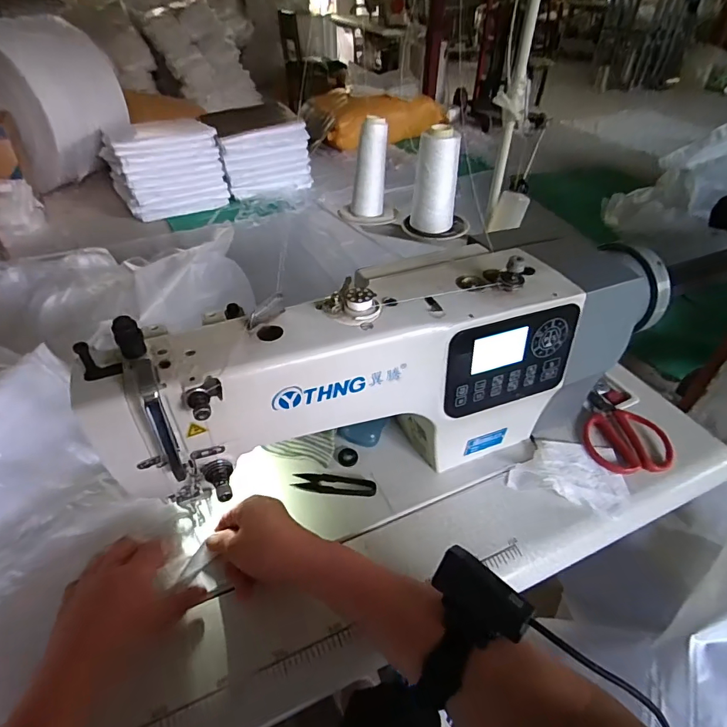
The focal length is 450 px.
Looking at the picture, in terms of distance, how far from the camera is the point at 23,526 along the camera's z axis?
423mm

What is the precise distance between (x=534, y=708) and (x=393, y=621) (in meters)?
0.11

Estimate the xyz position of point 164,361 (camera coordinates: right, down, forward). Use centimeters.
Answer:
(-15.5, -0.2, 34.8)

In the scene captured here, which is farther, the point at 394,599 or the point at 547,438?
the point at 547,438

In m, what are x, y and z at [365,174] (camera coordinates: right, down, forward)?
(0.004, -0.351, 0.832)

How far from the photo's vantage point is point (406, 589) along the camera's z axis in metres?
0.35

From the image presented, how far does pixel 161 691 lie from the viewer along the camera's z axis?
368 mm

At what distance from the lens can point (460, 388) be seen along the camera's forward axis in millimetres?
443

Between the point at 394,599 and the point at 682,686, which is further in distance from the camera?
the point at 682,686

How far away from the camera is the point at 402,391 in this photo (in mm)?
421

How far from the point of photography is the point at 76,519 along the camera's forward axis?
439 mm

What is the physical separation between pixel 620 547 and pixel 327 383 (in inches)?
25.66

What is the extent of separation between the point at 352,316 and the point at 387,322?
0.03m

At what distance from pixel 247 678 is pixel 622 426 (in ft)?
1.73

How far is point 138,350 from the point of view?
0.35 metres

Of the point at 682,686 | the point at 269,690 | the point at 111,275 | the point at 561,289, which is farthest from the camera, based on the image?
the point at 111,275

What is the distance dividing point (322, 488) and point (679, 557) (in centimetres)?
57.9

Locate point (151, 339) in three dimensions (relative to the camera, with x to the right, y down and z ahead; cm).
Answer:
(-17.5, -2.0, 37.0)

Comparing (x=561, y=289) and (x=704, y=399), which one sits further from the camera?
(x=704, y=399)

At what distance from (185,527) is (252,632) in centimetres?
13.8

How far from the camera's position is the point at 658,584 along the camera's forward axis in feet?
2.32

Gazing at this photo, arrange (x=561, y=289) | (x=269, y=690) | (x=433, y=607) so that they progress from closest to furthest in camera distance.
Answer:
(x=433, y=607) < (x=269, y=690) < (x=561, y=289)

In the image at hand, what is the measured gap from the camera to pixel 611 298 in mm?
521
